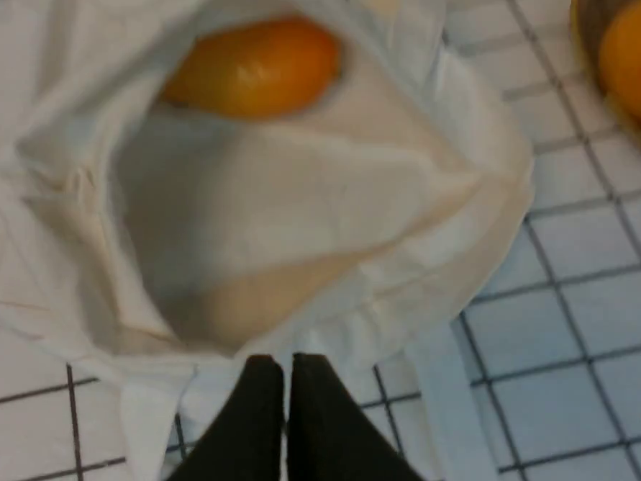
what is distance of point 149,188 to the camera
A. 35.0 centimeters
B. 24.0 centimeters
A
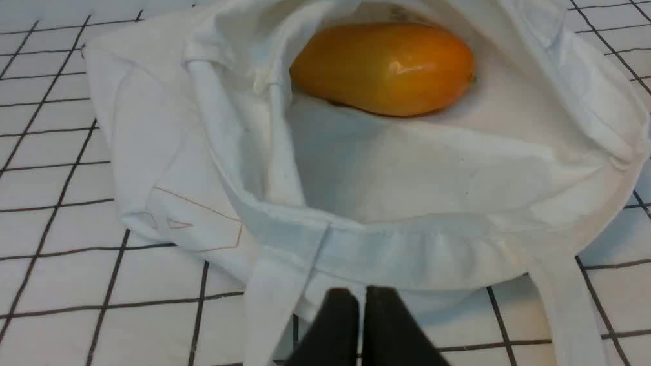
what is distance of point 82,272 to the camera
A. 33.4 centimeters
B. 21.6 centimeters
A
